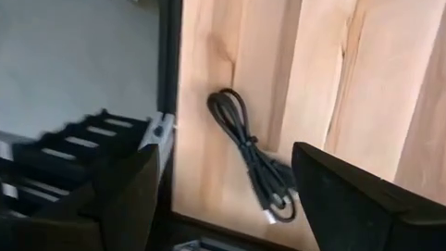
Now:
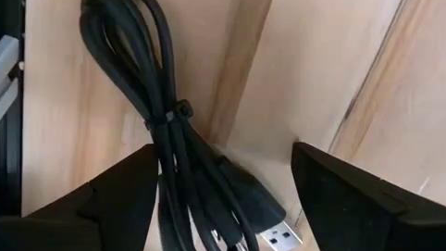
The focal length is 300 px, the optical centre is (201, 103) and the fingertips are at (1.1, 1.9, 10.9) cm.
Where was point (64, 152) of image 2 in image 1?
[197, 162]
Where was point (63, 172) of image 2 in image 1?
[197, 172]
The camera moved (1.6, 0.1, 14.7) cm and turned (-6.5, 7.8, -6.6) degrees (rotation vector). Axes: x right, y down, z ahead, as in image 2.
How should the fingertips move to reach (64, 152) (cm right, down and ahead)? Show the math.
In image 1: (197, 162)
Lens distortion: small
Corrected for the turn = (197, 162) rotated by (6.5, -7.8, 6.6) degrees = (151, 125)
Parallax in x = 151 − 64 = 87 px
Pixels from centre = 151 − 201 = -50 px
Depth = (focal length × move right − pixels from centre × move ahead) / parallax = (300 × 1.6 − (-50) × 14.7) / 87 = (480 − (-735)) / 87 = 1215 / 87 = 14.0 cm
Right of the camera = (x − centre x) × depth / focal length = (64 − 201) × 14.0 / 300 = -6.4 cm
Down from the camera = (y − centre y) × depth / focal length = (152 − 103) × 14.0 / 300 = 2.3 cm
From the fingertips = (right, down, depth) − fingertips = (-6.4, 2.3, 14.0) − (1.1, 1.9, 10.9) = (-7.5, 0.4, 3.1) cm
Between the fingers? no
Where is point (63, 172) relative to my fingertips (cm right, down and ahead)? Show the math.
In image 1: (197, 172)
Lens distortion: small
Corrected for the turn = (197, 172) rotated by (6.5, -7.8, 6.6) degrees = (150, 134)
Parallax in x = 150 − 63 = 87 px
Pixels from centre = 150 − 201 = -51 px
Depth = (focal length × move right − pixels from centre × move ahead) / parallax = (300 × 1.6 − (-51) × 14.7) / 87 = (480 − (-749.7)) / 87 = 1229.7 / 87 = 14.1 cm
Right of the camera = (x − centre x) × depth / focal length = (63 − 201) × 14.1 / 300 = -6.5 cm
Down from the camera = (y − centre y) × depth / focal length = (172 − 103) × 14.1 / 300 = 3.2 cm
From the fingertips = (right, down, depth) − fingertips = (-6.5, 3.2, 14.1) − (1.1, 1.9, 10.9) = (-7.6, 1.3, 3.2) cm
Between the fingers? no
